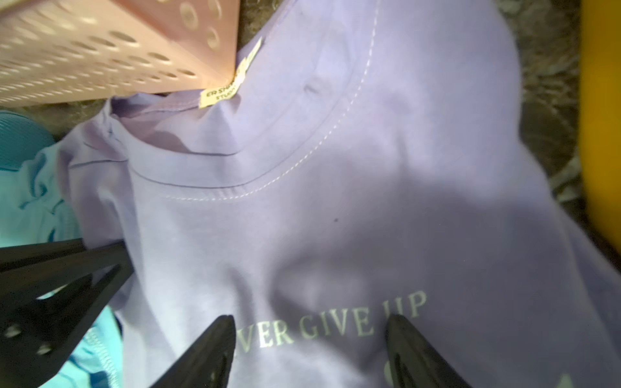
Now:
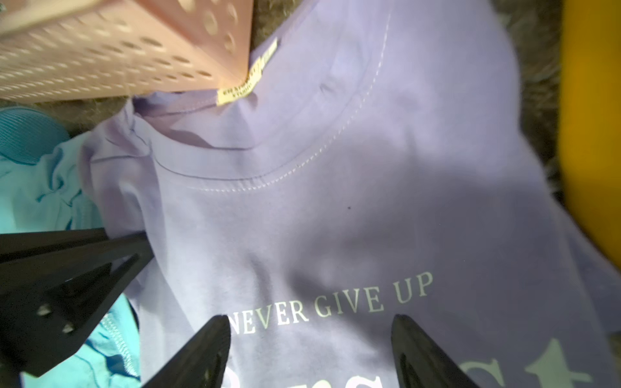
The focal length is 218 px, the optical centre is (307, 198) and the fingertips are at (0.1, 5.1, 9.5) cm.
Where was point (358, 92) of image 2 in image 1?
[345, 93]
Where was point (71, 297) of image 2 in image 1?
[49, 315]
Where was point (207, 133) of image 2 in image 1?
[186, 137]
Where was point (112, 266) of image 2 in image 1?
[93, 278]
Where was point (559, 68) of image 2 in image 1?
[577, 59]
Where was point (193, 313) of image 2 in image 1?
[170, 332]
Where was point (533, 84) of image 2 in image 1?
[547, 77]
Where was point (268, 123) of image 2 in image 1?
[250, 127]
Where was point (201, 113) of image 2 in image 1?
[181, 115]
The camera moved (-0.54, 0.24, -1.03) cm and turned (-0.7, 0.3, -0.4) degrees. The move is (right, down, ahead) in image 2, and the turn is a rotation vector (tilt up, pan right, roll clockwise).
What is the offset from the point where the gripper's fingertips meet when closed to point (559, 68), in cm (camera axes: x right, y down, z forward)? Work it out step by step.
Same point in image 1: (577, 59)
Lens distortion: small
With the camera's turn undone = (577, 59) rotated by (0.7, -0.3, 0.4) degrees = (577, 58)
Shift in x = 577 - 559 = 18 px
Pixels from centre = 577 - 307 = 270 px
Depth = (focal length * move right - pixels from centre * move ahead) / shift = (218 * (-0.54) - 270 * (-1.03)) / 18 = (-117.72 - (-278.1)) / 18 = 160.38 / 18 = 8.9 cm
Right of the camera: about 10.3 cm
Down from the camera: about -5.0 cm
Offset = (right, down, depth) - fingertips = (10.3, -5.0, 8.9) - (0.1, 5.1, 9.5) = (10.2, -10.1, -0.6) cm
Is that point where the fingertips would close? no
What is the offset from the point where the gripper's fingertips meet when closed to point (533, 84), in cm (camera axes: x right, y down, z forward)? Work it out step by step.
Same point in image 1: (547, 77)
Lens distortion: small
With the camera's turn undone = (547, 77) rotated by (0.7, -0.3, 0.4) degrees = (547, 76)
Shift in x = 547 - 533 = 14 px
Pixels from centre = 547 - 307 = 240 px
Depth = (focal length * move right - pixels from centre * move ahead) / shift = (218 * (-0.54) - 240 * (-1.03)) / 14 = (-117.72 - (-247.2)) / 14 = 129.48 / 14 = 9.2 cm
Right of the camera: about 9.6 cm
Down from the camera: about -4.5 cm
Offset = (right, down, depth) - fingertips = (9.6, -4.5, 9.2) - (0.1, 5.1, 9.5) = (9.5, -9.6, -0.3) cm
Is that point where the fingertips would close? no
